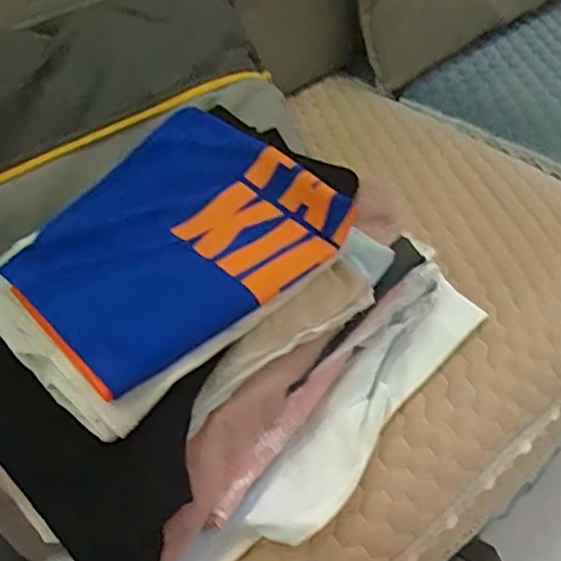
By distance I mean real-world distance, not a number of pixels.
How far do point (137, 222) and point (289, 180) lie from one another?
141 mm

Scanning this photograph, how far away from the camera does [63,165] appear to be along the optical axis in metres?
0.71

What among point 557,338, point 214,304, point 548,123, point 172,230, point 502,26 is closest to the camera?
point 214,304

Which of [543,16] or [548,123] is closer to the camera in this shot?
[548,123]

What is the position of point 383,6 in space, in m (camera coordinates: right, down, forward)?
(0.164, -0.435, 1.044)

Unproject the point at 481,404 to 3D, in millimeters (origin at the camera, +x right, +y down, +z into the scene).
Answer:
(207, 128, 636)

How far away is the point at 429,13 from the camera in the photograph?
1.06 meters

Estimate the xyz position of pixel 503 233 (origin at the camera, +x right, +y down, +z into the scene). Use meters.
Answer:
(0.277, -0.056, 0.786)

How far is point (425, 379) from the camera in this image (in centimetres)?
62.8

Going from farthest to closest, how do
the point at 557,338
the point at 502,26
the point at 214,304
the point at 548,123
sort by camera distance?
the point at 502,26, the point at 548,123, the point at 557,338, the point at 214,304

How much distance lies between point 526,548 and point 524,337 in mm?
502

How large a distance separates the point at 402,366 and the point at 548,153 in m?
0.53

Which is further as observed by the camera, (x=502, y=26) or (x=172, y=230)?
(x=502, y=26)

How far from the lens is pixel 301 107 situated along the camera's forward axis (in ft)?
3.43

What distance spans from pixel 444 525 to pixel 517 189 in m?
0.48

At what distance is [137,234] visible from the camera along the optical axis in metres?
0.56

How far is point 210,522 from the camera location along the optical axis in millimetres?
488

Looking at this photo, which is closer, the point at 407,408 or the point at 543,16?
the point at 407,408

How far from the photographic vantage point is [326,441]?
565 millimetres

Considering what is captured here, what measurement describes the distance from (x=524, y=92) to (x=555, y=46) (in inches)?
6.34

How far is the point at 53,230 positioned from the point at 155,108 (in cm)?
24.5

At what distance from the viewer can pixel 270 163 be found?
22.64 inches

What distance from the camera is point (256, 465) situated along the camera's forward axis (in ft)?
1.71
